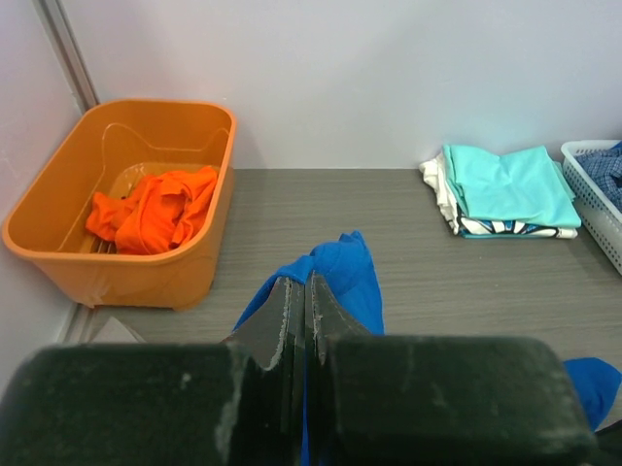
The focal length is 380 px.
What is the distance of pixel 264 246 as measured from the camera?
71.2 centimetres

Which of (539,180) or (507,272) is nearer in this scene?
(507,272)

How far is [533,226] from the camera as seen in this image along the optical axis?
73.6cm

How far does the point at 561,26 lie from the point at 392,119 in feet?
1.071

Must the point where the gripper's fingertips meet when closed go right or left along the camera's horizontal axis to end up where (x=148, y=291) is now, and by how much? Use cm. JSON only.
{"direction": "left", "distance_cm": 23.5}

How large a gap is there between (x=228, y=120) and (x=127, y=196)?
0.833 ft

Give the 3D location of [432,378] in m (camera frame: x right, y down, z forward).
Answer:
(0.010, 0.012, 0.032)

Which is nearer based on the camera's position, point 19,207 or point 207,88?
point 19,207

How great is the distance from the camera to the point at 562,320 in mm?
638

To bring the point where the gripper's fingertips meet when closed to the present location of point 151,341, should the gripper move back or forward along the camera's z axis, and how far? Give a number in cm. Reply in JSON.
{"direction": "forward", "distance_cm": 42.8}

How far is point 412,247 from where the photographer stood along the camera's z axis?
2.394ft

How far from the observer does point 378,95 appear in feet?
2.436

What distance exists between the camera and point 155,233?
564mm

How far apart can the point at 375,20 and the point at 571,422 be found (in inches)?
28.49

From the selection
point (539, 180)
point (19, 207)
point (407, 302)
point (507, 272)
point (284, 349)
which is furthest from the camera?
point (539, 180)

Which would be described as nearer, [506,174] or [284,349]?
[284,349]

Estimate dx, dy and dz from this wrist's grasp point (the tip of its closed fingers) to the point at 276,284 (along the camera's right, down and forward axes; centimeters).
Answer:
(-0.8, -0.2, -2.5)

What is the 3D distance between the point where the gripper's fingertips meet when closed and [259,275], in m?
0.529

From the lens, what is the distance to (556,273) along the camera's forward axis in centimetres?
70.5

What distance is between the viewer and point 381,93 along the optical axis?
0.739 metres

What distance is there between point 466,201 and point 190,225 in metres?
0.515

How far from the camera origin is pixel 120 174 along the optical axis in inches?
30.07

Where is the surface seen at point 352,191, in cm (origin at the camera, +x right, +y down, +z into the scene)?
(8.7, -9.3, 82.4)

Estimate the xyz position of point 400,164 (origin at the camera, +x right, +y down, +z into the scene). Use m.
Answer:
(0.203, -0.162, 0.873)

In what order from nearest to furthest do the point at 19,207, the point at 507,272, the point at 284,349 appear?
the point at 284,349 → the point at 19,207 → the point at 507,272

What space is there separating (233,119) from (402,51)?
0.328 m

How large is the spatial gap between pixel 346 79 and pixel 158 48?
0.335 m
